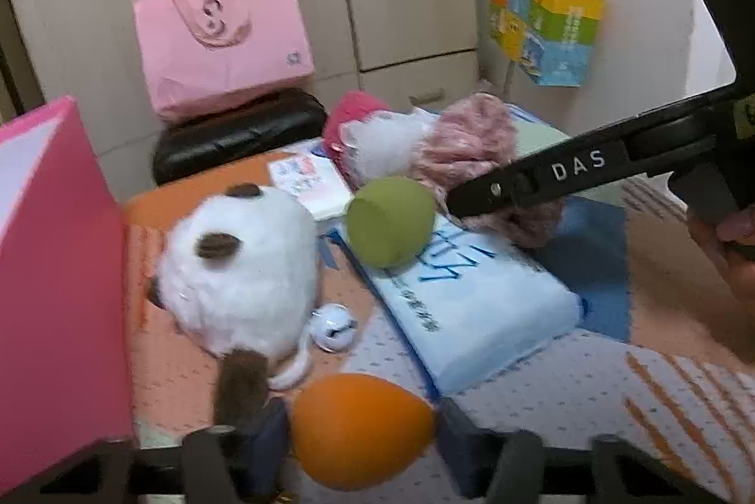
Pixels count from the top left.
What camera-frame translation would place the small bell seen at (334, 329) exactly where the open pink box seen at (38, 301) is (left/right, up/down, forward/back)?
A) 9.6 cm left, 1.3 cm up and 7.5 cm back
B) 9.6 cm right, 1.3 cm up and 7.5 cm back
A) 9.6 cm left, 1.3 cm up and 7.5 cm back
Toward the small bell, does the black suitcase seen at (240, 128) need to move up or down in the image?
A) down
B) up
A) down
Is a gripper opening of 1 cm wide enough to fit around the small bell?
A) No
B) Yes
A) No
